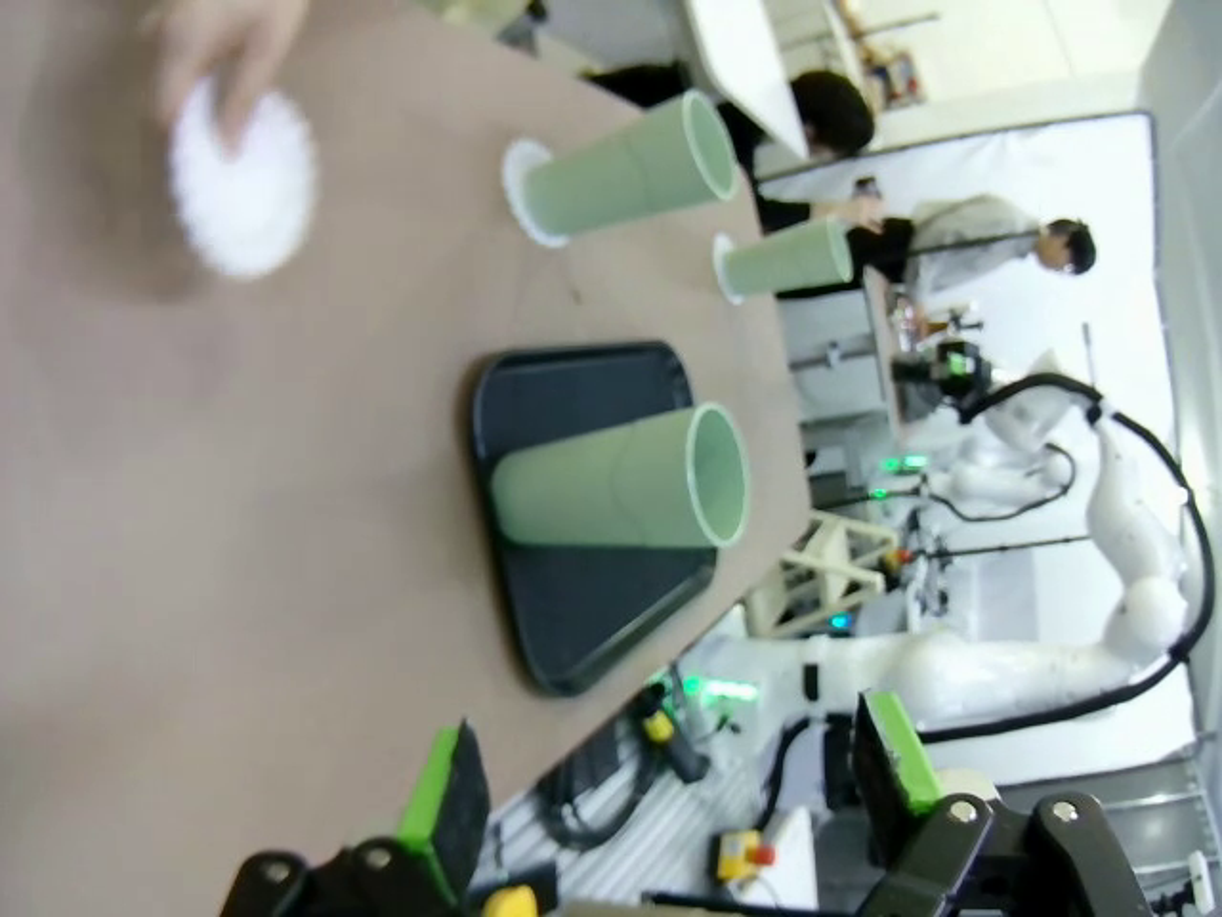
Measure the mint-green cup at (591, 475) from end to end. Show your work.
Physical size ≈ 17.1 cm
Edges: (493, 475), (747, 475)
Size in pixels = 747 - 493 = 254 px
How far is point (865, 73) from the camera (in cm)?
327.8
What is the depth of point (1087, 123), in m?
2.166
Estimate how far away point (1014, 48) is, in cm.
338.9
